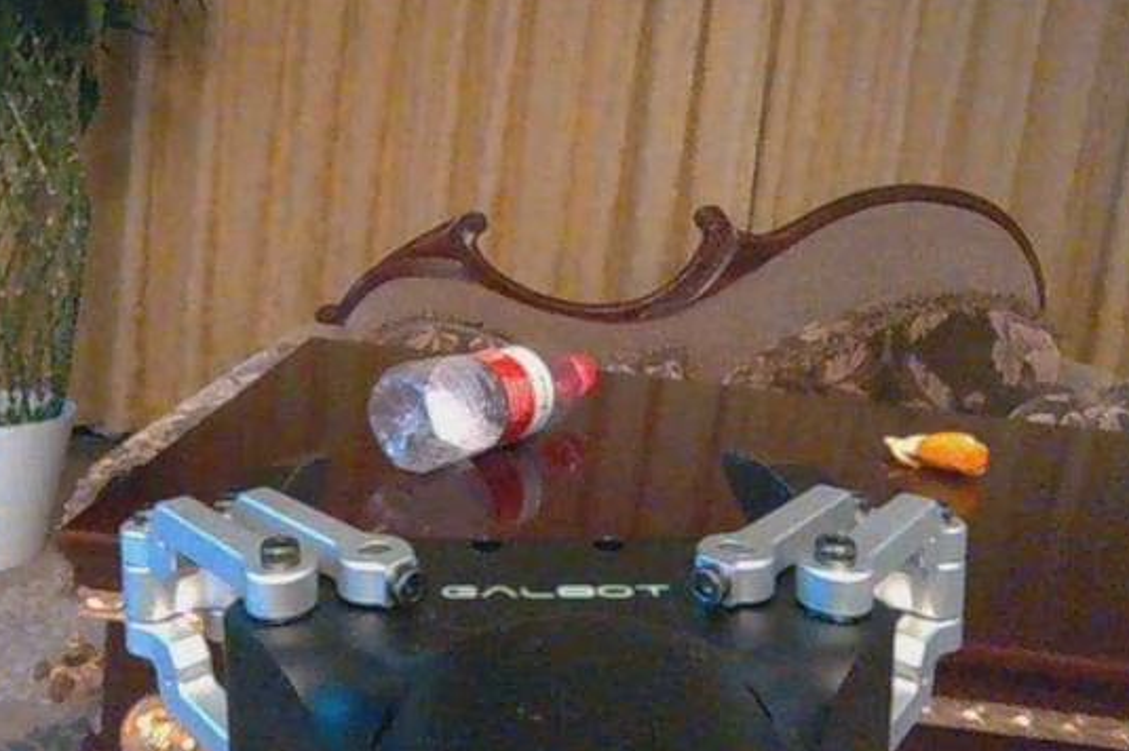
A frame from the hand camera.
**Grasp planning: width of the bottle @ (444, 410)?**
~2.4 in

